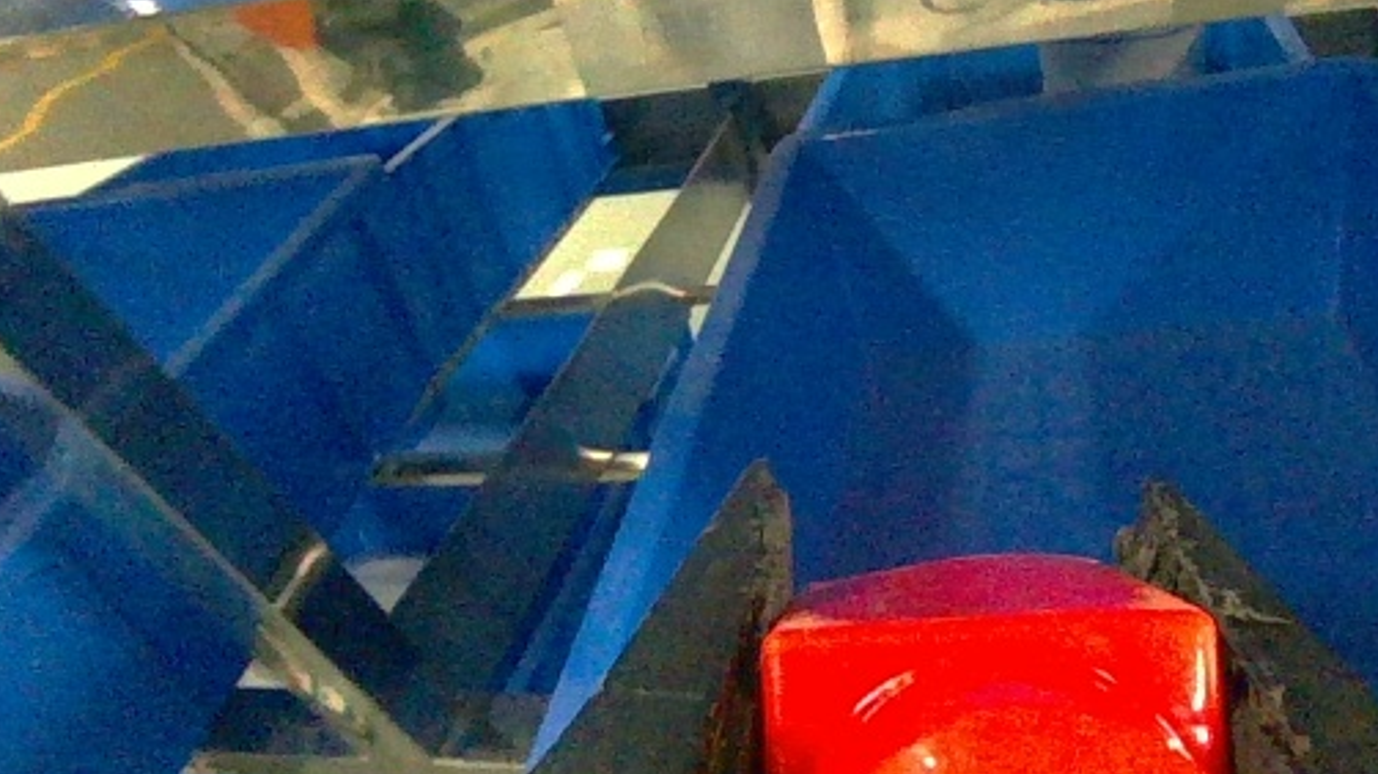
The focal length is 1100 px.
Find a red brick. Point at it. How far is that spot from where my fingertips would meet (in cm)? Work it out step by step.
Where the fingertips would meet: at (947, 495), depth ≈ 10.1 cm
Red brick: at (1000, 714), depth ≈ 6.6 cm
Ahead = object depth - fingertip depth = 6.6 - 10.1 = -3.5 cm
Right of the fingertips ≈ 0.0 cm
Down from the fingertips ≈ 0.6 cm
Distance = √(ahead² + right² + down²) = √((-3.5)² + 0.0² + 0.6²) = 3.6 cm
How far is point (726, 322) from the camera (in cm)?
51.6
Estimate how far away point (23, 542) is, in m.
0.49
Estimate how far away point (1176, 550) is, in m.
0.08
